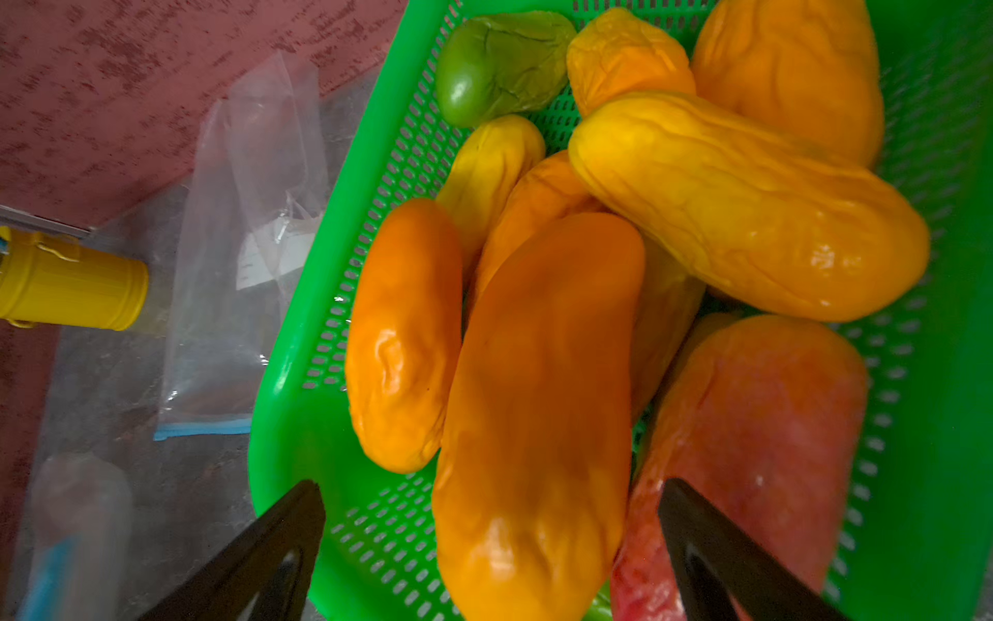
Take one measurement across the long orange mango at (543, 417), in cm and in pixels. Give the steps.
True size ≈ 7.0 cm
Opposite edges: (447, 410), (631, 424)
Size in pixels = √((631 - 447)² + (424 - 410)²) = 185 px
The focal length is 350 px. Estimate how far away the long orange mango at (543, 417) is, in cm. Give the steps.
Distance = focal length · true size / size in pixels = 350 · 7.0 / 185 = 13.2 cm
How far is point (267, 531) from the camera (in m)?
0.077
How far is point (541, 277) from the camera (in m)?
0.134
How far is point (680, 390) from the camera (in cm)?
12.7
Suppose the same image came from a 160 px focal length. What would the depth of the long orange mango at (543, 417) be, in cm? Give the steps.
Distance = focal length · true size / size in pixels = 160 · 7.0 / 185 = 6.1 cm
